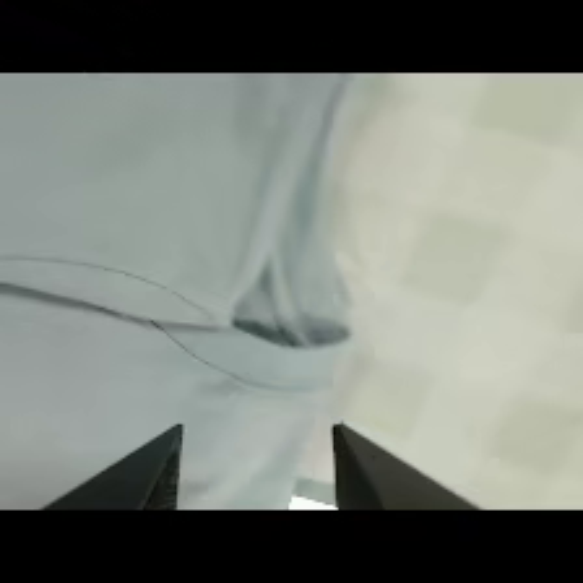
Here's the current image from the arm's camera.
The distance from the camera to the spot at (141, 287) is 30.5 cm.
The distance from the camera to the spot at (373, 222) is 28.2 cm.
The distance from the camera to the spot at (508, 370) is 31.0 cm.
